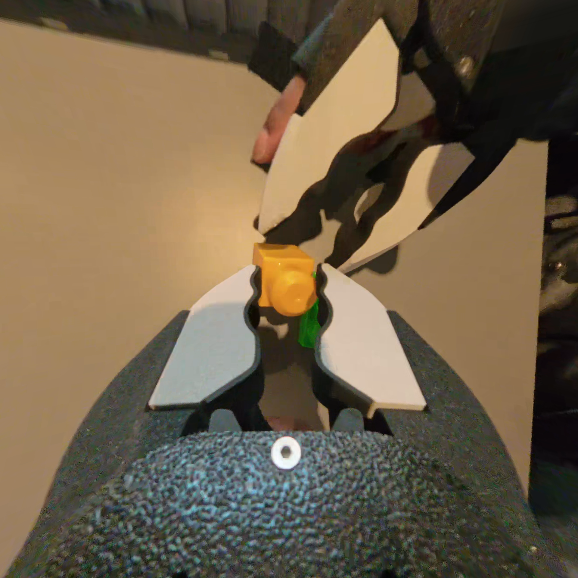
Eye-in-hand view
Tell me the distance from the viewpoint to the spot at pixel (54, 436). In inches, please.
7.2 inches
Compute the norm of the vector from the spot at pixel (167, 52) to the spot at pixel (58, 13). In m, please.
0.080 meters
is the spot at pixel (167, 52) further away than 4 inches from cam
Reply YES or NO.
YES
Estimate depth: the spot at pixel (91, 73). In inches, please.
7.5 inches
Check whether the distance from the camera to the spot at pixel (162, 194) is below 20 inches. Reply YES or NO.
YES
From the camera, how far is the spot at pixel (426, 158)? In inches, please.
4.5 inches
